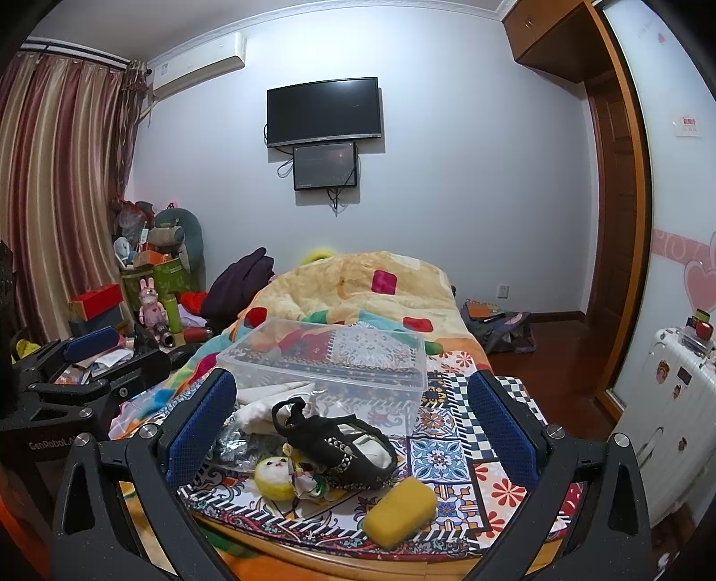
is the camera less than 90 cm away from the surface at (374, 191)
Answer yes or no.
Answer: No
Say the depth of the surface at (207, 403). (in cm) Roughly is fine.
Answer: 8 cm
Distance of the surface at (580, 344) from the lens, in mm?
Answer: 1456 mm
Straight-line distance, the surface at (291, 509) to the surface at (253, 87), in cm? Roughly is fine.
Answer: 220 cm
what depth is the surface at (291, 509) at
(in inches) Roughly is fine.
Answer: 8 in
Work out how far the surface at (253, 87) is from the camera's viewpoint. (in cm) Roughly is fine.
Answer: 146 cm
